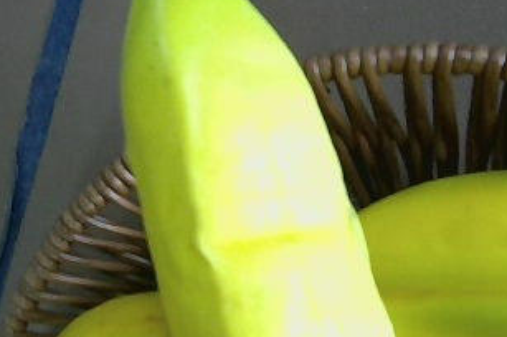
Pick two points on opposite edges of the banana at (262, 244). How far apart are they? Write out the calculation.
Real span ≈ 3.7 cm
Opposite edges: (155, 269), (357, 224)
Span in pixels = √((357 − 155)² + (269 − 224)²) = 207 px
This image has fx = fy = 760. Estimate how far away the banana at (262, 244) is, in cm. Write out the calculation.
Distance = focal length × real span / span in pixels = 760 × 3.7 / 207 = 13.6 cm
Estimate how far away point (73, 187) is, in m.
0.245
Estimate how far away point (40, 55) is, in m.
0.248
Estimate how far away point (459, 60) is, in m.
0.163
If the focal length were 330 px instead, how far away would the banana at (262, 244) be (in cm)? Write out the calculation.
Distance = focal length × real span / span in pixels = 330 × 3.7 / 207 = 5.9 cm
